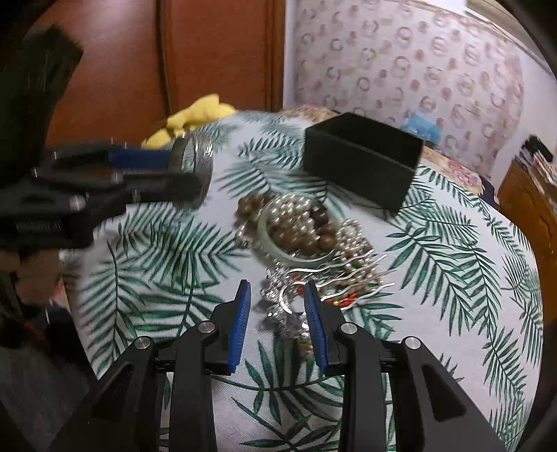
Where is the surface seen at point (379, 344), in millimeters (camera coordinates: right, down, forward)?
(41, 44, 71)

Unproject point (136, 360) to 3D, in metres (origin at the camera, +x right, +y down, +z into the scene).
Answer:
(-0.050, 0.045, 0.054)

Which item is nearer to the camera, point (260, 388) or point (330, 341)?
point (330, 341)

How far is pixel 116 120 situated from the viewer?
59.1 cm

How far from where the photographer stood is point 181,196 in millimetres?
110

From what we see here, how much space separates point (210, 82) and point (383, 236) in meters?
1.09

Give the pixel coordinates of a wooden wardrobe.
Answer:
(208, 52)

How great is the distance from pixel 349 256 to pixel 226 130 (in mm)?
329

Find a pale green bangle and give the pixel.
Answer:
(271, 247)

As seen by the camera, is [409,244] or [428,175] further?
[428,175]

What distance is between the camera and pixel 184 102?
31.02 inches

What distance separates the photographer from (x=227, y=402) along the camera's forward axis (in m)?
0.10

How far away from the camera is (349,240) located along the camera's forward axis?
171mm

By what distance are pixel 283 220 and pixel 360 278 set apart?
0.08 metres

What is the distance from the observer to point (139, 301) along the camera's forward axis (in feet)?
0.47

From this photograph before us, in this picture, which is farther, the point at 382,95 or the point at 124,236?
the point at 382,95

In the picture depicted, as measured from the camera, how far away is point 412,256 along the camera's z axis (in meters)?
0.17

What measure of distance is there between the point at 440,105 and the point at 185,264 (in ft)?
7.12

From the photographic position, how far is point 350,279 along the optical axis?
0.502 feet
